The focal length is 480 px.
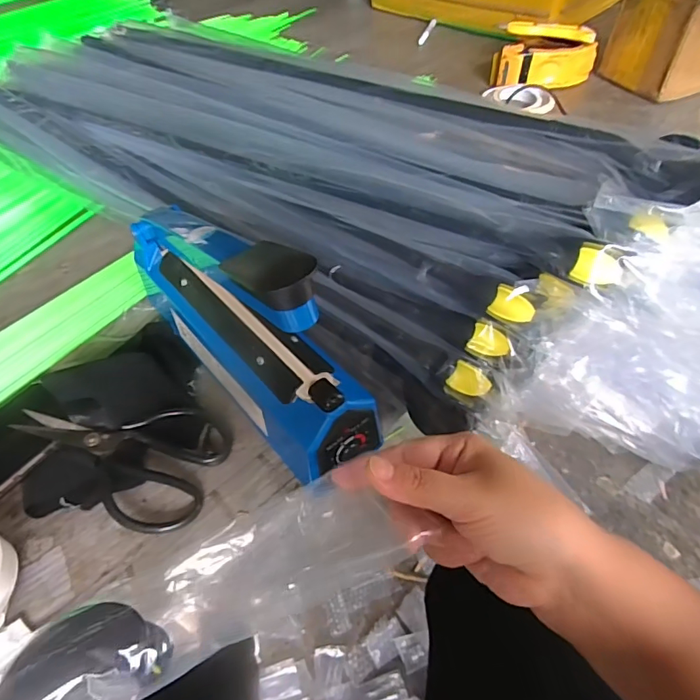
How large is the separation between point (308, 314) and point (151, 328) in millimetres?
256

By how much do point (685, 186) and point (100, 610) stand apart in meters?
0.404

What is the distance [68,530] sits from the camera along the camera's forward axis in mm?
360

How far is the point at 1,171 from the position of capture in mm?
686

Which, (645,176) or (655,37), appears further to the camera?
(655,37)

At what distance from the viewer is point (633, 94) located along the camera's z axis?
0.746 m

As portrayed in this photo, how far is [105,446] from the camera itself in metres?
0.385

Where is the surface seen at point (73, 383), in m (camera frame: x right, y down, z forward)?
(-0.233, 0.028, 0.406)

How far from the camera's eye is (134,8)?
1076 millimetres

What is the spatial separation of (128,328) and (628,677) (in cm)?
48.6

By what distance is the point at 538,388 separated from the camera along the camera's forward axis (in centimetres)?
37.1

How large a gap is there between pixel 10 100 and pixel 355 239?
581mm

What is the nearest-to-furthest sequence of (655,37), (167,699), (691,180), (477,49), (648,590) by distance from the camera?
(648,590)
(691,180)
(167,699)
(655,37)
(477,49)

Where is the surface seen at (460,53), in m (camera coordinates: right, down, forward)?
(0.203, -0.544, 0.870)

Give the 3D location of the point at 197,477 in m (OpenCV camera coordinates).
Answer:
(-0.121, 0.102, 0.383)

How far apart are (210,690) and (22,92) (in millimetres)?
811

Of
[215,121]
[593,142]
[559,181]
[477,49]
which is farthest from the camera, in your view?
[477,49]

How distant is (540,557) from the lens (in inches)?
8.88

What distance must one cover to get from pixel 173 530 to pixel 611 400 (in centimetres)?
34.3

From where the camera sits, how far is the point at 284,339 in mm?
362

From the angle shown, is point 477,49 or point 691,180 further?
point 477,49

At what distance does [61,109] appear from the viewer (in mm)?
650

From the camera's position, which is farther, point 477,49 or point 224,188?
point 477,49
